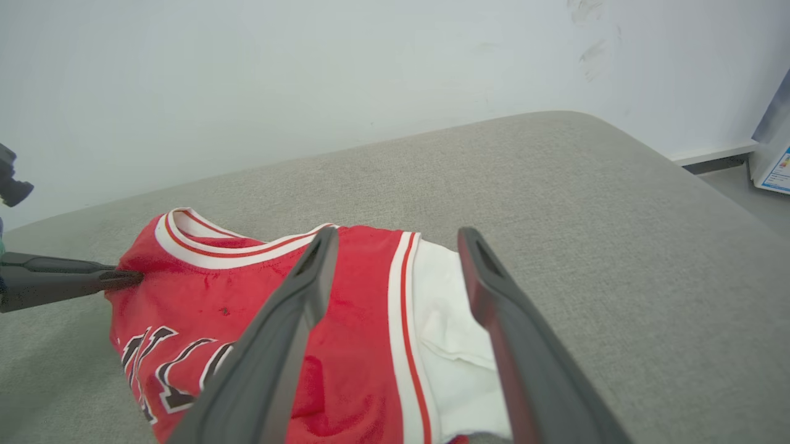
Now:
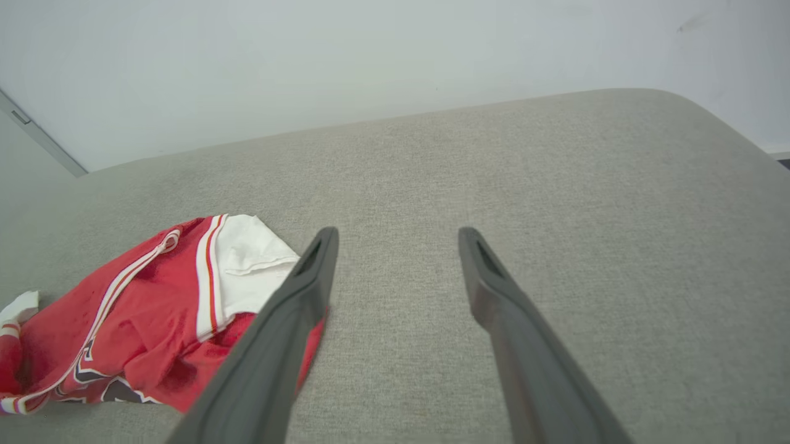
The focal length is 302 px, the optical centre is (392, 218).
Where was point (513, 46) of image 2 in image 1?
[438, 81]
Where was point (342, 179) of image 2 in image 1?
[269, 217]
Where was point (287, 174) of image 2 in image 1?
[212, 217]
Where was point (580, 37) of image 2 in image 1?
[496, 70]
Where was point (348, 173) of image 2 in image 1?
[275, 210]
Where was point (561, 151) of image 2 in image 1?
[481, 172]
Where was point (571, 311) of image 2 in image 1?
hidden
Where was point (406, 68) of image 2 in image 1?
[339, 105]
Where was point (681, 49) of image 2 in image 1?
[586, 74]
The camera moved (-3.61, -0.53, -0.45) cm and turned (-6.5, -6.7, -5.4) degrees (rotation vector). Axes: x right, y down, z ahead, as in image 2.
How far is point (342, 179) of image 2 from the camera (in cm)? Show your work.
Match in image 1: (269, 217)
Lens distortion: small
Corrected for the turn = (269, 217) rotated by (6.5, 6.7, 5.4) degrees = (310, 174)
Disparity in x = 310 - 342 = -32 px
Pixels from centre = 310 - 392 = -82 px
Depth = (focal length · move right - pixels from centre · move ahead) / disparity = (302 · (-3.61) - (-82) · (-0.45)) / (-32) = (-1090.22 - 36.9) / (-32) = -1127.12 / (-32) = 35.2 cm
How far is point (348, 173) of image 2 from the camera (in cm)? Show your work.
Match in image 1: (275, 210)
Lens distortion: small
Corrected for the turn = (275, 210) rotated by (6.5, 6.7, 5.4) degrees = (316, 167)
Disparity in x = 316 - 348 = -32 px
Pixels from centre = 316 - 392 = -76 px
Depth = (focal length · move right - pixels from centre · move ahead) / disparity = (302 · (-3.61) - (-76) · (-0.45)) / (-32) = (-1090.22 - 34.2) / (-32) = -1124.42 / (-32) = 35.1 cm
